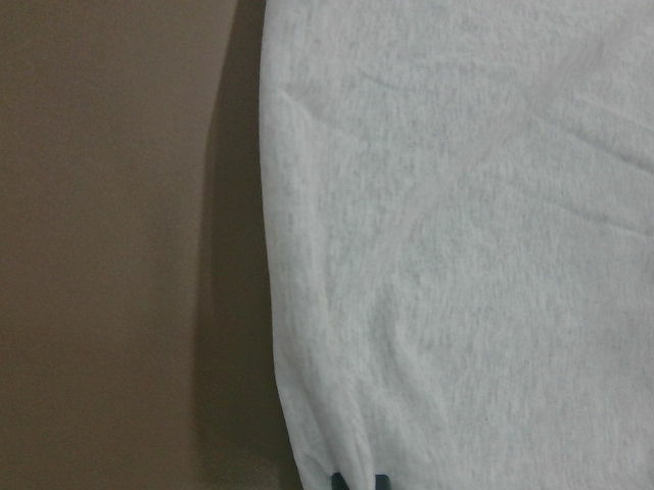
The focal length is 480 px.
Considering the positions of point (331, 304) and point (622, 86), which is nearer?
point (331, 304)

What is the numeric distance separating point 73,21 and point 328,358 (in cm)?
13.4

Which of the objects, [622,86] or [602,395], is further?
[622,86]

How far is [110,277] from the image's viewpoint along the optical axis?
0.149 meters

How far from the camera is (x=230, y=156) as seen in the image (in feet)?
0.557

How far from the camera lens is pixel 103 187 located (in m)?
0.150

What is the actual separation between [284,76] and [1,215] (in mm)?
101

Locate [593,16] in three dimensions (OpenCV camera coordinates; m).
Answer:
(0.147, -0.128, 0.261)

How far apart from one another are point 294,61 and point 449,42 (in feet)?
0.266

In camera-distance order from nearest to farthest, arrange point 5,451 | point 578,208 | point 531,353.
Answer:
point 5,451 < point 531,353 < point 578,208

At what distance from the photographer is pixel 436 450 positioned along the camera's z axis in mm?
184

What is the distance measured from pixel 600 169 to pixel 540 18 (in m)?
0.087

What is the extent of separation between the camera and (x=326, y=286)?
6.62 inches

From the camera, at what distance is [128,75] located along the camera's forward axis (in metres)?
0.156

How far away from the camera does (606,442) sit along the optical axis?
0.817 ft

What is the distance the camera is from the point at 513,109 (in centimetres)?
22.9

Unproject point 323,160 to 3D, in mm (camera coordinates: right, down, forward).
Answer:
(-2, -32, 175)

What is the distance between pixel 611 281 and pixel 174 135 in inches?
9.27

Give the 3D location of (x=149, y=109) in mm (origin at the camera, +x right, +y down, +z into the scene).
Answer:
(-59, -46, 158)

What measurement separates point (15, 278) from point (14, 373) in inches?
1.07

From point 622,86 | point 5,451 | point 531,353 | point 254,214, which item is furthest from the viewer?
point 622,86

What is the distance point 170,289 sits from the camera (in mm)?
157

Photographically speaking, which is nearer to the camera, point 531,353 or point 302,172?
point 302,172
